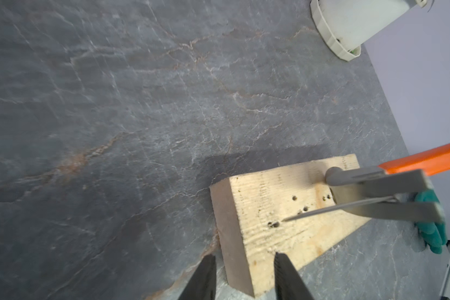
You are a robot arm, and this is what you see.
Can you tell me how I should move the hand, sideways, vertically and forward or back, to get to the wooden board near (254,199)? No need to be exact.
Answer: 1 centimeter right / 0 centimeters up / 5 centimeters forward.
